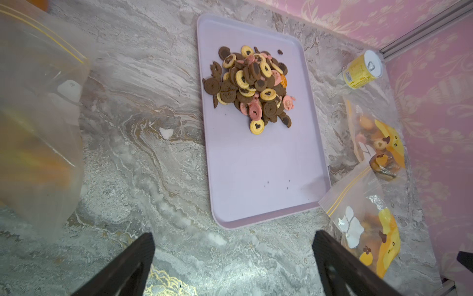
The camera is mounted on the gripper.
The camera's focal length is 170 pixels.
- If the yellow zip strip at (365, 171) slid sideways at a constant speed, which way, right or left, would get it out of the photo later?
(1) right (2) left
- 2
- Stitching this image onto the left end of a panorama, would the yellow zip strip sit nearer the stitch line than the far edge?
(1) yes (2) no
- 1
